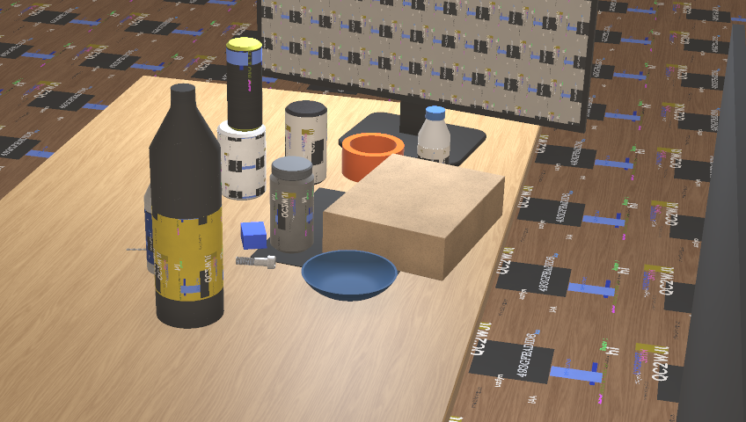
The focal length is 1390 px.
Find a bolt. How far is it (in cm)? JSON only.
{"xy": [258, 261], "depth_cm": 191.9}
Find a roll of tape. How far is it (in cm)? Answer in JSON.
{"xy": [367, 153], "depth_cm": 218.8}
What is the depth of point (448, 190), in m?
2.021
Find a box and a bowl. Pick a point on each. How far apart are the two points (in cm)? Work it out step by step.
Box: pixel (415, 214), depth ≈ 194.1 cm
Bowl: pixel (349, 274), depth ≈ 190.5 cm
Gap across the image ≈ 12.3 cm
Depth gap = 194.1 − 190.5 = 3.6 cm
Straight-line distance = √(gap across the image² + depth gap²) = √(12.3² + 3.6²) = 12.8 cm
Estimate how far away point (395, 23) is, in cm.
228.7
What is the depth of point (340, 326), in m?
1.787
